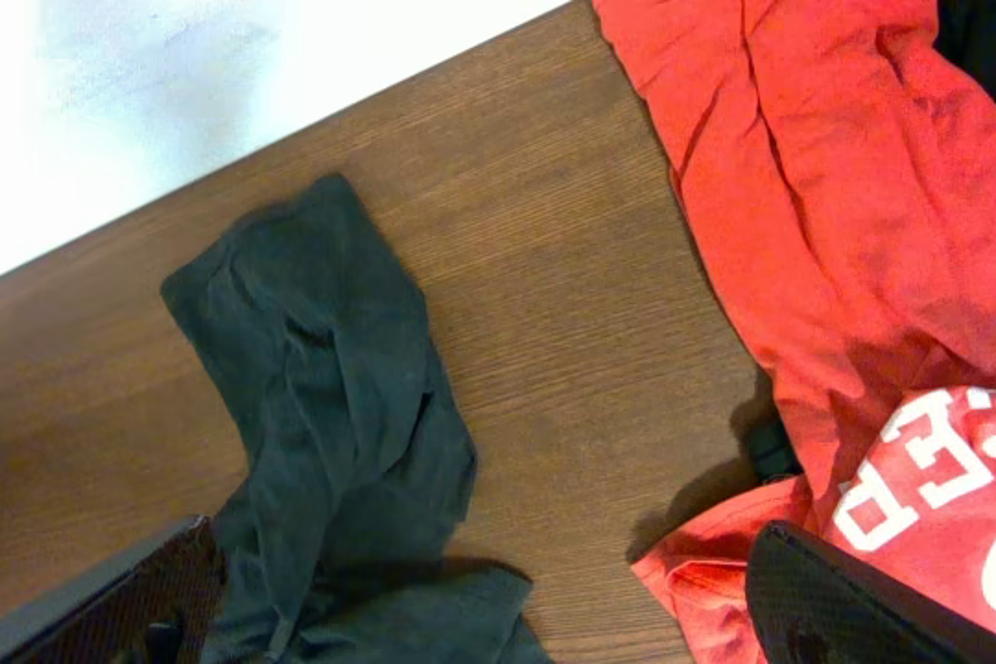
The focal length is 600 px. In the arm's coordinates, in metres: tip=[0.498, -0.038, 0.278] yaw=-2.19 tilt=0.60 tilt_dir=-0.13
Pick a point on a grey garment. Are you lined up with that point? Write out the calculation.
Grey garment: pixel (297, 310)
Where the gripper would land if it went straight down: (627, 429)
Gap right in the image ≈ -0.217 m
Gap up in the image ≈ 0.076 m
Image right, in the arm's axes = (cos(yaw), sin(yaw)) = (cos(-2.19), sin(-2.19)) = (-0.580, -0.814)
Image up, in the arm's axes = (-sin(yaw), cos(yaw)) = (0.814, -0.580)
Move = gap right · image right + gap up · image up = -0.217 · (-0.580, -0.814) + 0.076 · (0.814, -0.580) = (0.188, 0.133) m
Goal = tip + move = (0.498, -0.038) + (0.188, 0.133) = (0.686, 0.095) m
Length of the move = √(0.188² + 0.133²) = 0.230 m
Lined up (within 0.02 m)? 0.230 ≥ 0.02, so no
